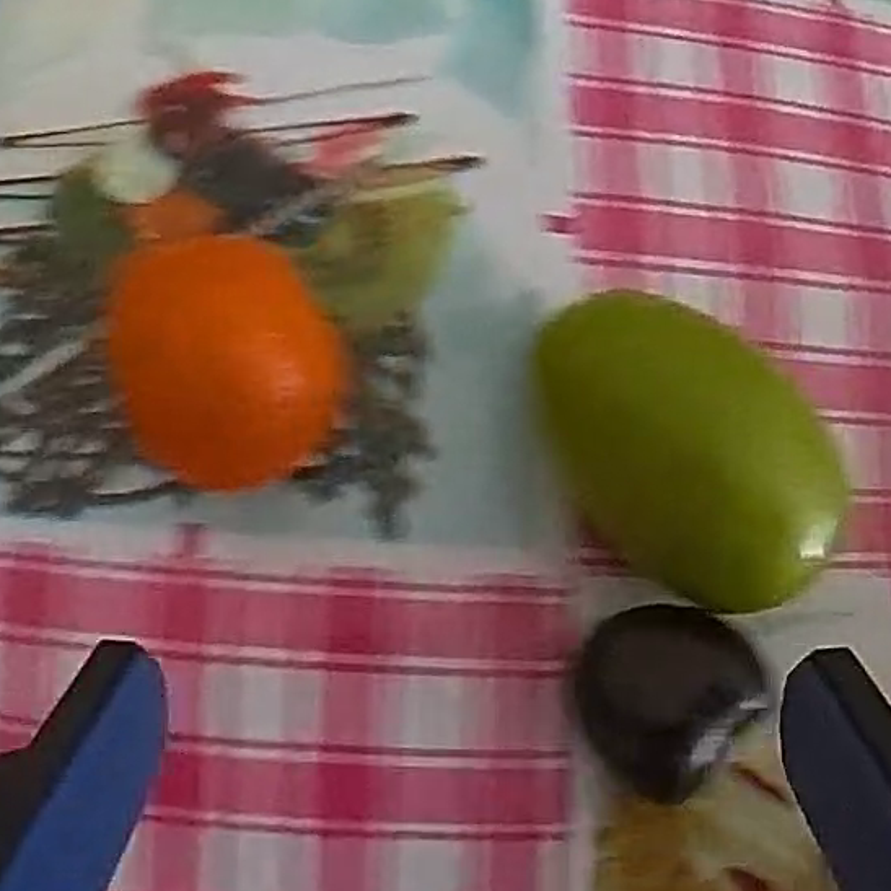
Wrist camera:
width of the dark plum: 1.1 inches
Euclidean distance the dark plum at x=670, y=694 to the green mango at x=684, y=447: 1.4 inches
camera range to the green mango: 5.5 inches
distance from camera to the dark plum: 5.4 inches
